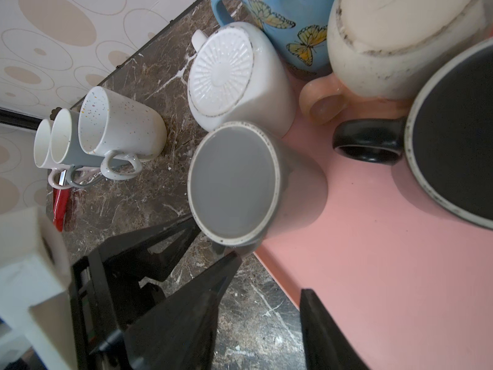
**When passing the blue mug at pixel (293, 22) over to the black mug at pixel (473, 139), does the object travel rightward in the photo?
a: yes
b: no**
a

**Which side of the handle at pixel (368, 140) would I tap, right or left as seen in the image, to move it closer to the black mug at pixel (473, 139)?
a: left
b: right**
a

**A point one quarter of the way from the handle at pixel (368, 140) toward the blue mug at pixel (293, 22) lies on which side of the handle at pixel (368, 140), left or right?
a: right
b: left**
b

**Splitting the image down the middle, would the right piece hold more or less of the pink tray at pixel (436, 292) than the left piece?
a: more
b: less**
a

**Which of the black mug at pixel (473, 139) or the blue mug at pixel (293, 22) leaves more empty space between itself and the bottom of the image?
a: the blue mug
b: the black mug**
a

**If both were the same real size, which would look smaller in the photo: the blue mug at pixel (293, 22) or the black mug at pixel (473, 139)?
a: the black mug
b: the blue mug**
b

